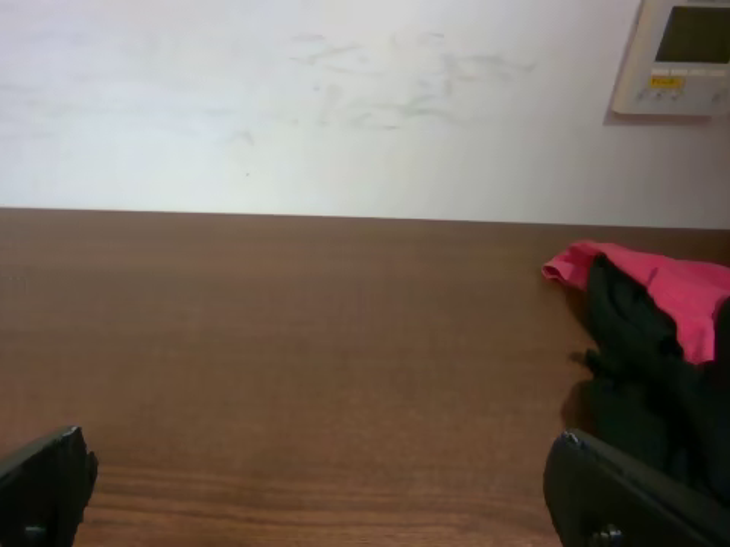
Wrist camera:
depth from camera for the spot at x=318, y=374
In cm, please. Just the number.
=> 36.3
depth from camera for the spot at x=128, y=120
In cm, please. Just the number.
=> 54.5
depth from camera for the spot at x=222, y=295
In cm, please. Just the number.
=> 44.4
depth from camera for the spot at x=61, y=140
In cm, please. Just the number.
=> 54.8
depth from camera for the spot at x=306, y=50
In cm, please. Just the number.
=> 52.9
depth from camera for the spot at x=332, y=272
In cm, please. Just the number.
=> 49.7
